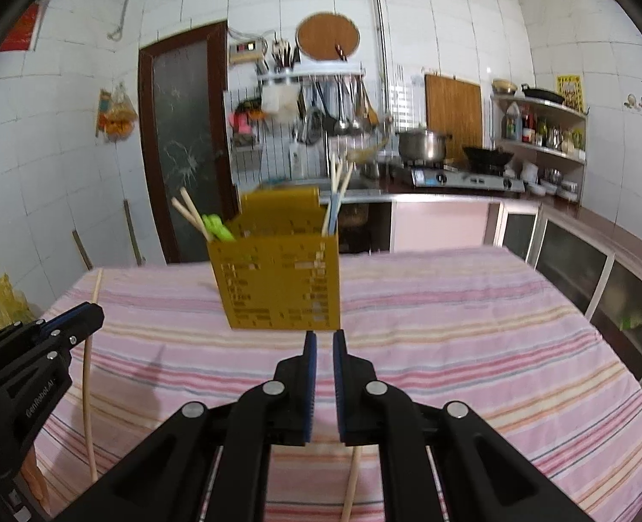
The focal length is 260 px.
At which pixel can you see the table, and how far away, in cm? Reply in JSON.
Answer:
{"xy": [471, 330], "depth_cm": 29.2}

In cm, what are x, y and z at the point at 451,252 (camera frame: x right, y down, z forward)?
(26.3, -2.0, 48.6)

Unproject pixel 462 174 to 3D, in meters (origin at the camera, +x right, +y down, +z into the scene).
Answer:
(0.661, -0.409, 1.058)

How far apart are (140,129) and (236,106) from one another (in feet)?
2.313

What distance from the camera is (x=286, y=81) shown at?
1.189 metres

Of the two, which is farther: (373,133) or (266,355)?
(373,133)

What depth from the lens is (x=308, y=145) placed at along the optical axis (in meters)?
1.376

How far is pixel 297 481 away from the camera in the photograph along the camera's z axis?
0.153 metres

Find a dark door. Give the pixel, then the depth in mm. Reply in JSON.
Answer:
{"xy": [185, 142], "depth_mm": 1386}

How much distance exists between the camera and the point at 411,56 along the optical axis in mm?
1191

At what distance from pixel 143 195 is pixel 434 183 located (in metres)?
1.794

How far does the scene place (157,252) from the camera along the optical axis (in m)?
1.677

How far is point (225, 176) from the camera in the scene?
149.3cm

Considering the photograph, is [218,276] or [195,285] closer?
[218,276]

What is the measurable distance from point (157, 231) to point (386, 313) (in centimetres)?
181.0

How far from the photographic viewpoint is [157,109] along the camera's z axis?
4.118 feet

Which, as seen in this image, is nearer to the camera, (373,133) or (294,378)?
(294,378)

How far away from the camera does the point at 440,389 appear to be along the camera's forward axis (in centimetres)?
22.3

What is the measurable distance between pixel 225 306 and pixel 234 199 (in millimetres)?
1380
